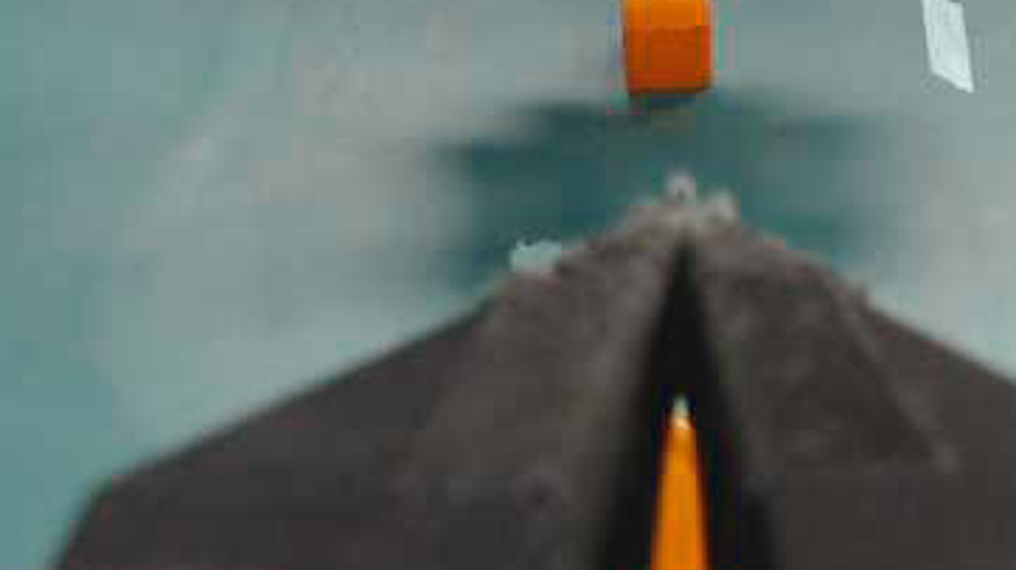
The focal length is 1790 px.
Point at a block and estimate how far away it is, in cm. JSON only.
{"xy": [666, 32], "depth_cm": 47.4}
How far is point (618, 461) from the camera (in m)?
0.091
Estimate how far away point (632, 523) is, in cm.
10.0
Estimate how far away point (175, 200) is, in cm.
46.1
